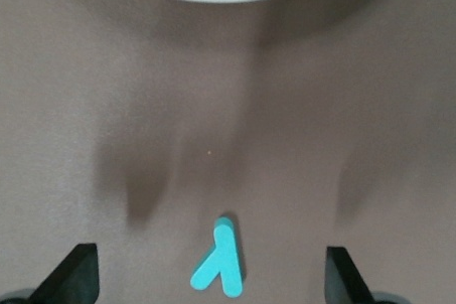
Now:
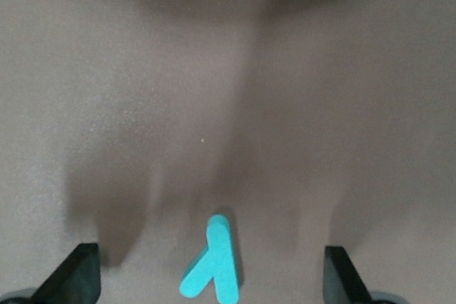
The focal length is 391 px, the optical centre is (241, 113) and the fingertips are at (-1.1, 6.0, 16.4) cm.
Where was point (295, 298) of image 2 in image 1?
[295, 290]
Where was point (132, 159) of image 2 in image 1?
[147, 169]
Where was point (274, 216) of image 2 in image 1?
[273, 218]
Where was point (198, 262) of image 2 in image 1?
[207, 259]
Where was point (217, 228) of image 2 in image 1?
[223, 229]
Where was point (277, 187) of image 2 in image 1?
[276, 192]
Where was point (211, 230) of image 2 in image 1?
[218, 230]
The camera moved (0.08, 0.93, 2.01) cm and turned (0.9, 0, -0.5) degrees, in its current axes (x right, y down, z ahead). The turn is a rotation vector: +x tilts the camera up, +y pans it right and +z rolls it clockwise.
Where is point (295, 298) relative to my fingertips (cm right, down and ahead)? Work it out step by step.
In image 1: (295, 290)
Lens distortion: small
Without the rotation = (295, 290) rotated by (-0.9, 0, 0.5) degrees = (294, 298)
Disparity in x = 294 − 295 = -1 px, too small to triangulate
Depth by eye ≈ 15.9 cm
Right of the camera = (x − centre x) × depth ÷ focal length = (295 − 241) × 15.9 ÷ 391 = 2.2 cm
Down from the camera = (y − centre y) × depth ÷ focal length = (298 − 113) × 15.9 ÷ 391 = 7.5 cm
Offset = (right, down, depth) − fingertips = (2.2, 7.5, 15.9) − (-1.1, 6.0, 16.4) = (3.3, 1.5, -0.5) cm
Would the fingertips close on that exact spot? maybe
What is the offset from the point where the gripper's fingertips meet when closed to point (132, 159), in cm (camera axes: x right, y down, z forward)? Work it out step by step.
In image 1: (147, 169)
Lens distortion: small, but the parallax is too slight for a reliable depth
Depth by eye ≈ 14.9 cm
Right of the camera = (x − centre x) × depth ÷ focal length = (132 − 241) × 14.9 ÷ 391 = -4.2 cm
Down from the camera = (y − centre y) × depth ÷ focal length = (159 − 113) × 14.9 ÷ 391 = 1.8 cm
Offset = (right, down, depth) − fingertips = (-4.2, 1.8, 14.9) − (-1.1, 6.0, 16.4) = (-3.1, -4.2, -1.5) cm
Would the fingertips close on that exact spot? no
